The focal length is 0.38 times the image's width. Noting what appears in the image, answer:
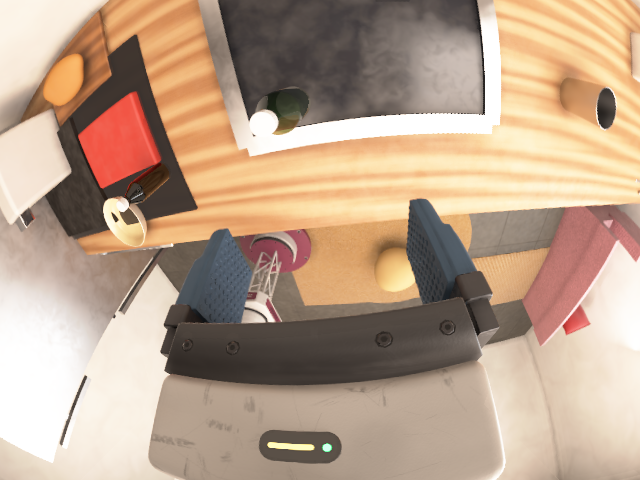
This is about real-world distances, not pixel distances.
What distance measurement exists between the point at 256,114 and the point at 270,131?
27 mm

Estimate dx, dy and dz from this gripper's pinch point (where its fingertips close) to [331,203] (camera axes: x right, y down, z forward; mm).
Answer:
(27, -86, 436)

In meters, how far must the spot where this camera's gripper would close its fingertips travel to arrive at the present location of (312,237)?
1.652

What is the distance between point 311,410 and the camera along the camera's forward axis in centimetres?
4.7

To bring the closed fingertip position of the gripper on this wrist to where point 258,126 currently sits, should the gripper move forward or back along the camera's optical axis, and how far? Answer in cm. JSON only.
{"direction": "forward", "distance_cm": 12.5}

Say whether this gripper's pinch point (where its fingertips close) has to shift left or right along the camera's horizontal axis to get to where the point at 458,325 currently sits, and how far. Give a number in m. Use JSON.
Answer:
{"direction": "right", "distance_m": 0.037}

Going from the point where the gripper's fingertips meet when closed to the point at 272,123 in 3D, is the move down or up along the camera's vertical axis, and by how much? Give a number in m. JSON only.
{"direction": "up", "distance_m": 0.134}

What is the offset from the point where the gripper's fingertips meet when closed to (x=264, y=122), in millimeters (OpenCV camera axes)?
(-65, -136, 122)

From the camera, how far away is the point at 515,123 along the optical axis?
38.0 cm

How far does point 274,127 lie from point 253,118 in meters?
0.028

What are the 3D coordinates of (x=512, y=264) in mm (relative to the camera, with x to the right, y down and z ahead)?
(1818, 231, 1784)

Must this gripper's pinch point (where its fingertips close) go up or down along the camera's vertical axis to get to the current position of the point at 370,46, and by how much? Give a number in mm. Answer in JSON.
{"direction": "up", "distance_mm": 346}

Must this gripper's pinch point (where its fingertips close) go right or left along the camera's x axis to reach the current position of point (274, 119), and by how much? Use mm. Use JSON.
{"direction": "left", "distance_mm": 53}

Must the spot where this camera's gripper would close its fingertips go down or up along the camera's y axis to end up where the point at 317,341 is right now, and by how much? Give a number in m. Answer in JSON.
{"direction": "down", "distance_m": 0.027}

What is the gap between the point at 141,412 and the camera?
147.6 centimetres

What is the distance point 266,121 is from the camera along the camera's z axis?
9.94 inches

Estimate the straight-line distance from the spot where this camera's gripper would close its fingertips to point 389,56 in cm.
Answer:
41.0

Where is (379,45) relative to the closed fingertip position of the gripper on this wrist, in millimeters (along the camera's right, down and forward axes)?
(106, -348, 196)

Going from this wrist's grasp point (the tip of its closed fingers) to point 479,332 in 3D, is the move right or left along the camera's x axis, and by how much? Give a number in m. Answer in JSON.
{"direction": "right", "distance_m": 0.048}

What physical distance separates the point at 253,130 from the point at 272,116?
1.12 inches
